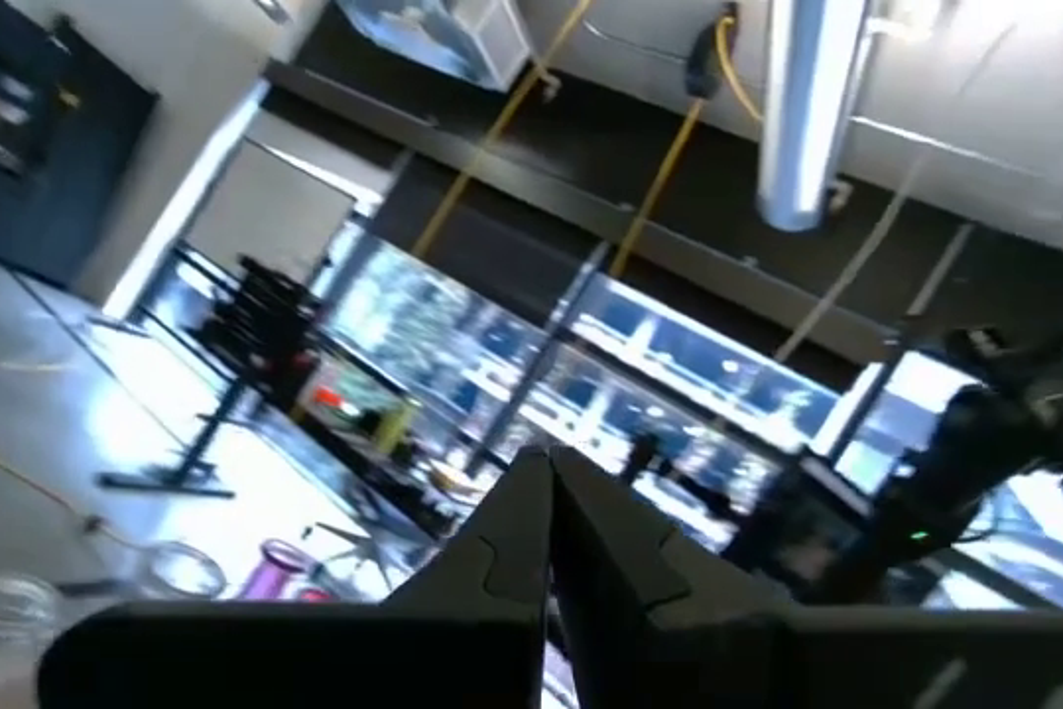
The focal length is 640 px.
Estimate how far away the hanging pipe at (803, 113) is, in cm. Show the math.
True span ≈ 22.8 cm
Opposite edges: (764, 111), (847, 117)
Span in pixels = √((847 − 764)² + (117 − 111)²) = 83 px
Distance from the camera = focal length × true span / span in pixels = 640 × 22.8 / 83 = 175.8 cm
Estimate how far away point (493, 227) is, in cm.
400.2
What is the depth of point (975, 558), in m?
2.920
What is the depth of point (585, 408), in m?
3.677
